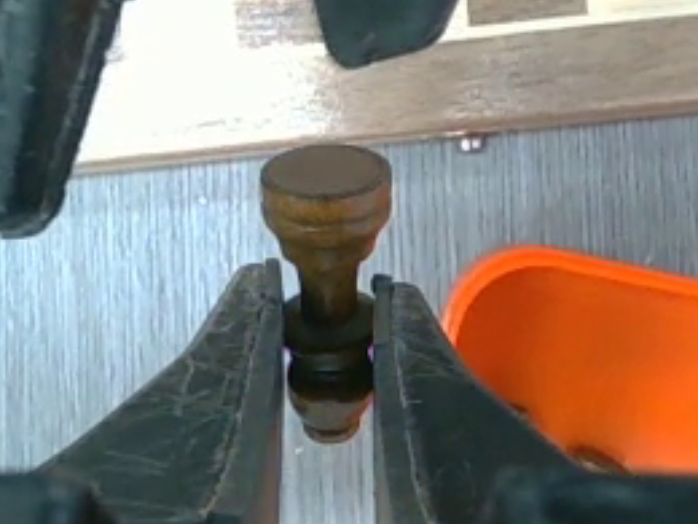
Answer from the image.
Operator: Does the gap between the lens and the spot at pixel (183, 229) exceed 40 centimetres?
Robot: nope
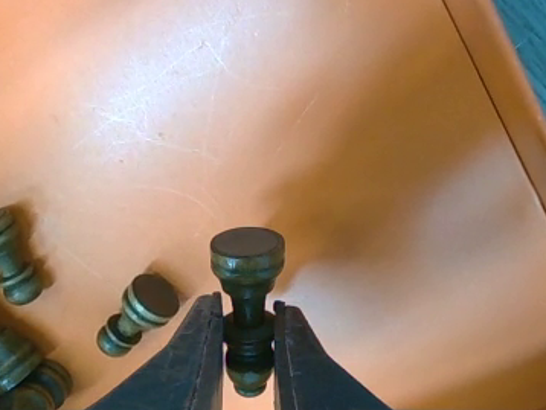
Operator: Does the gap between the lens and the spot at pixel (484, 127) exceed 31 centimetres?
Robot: nope
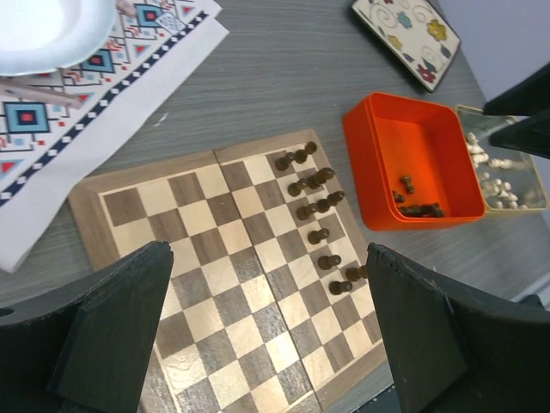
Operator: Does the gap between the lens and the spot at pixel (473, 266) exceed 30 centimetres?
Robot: yep
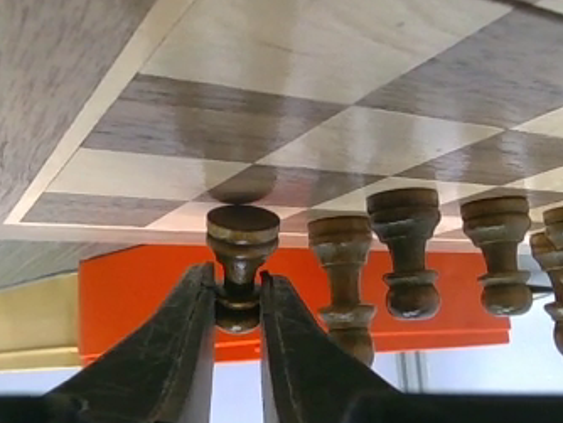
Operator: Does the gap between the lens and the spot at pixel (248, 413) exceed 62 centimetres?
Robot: yep
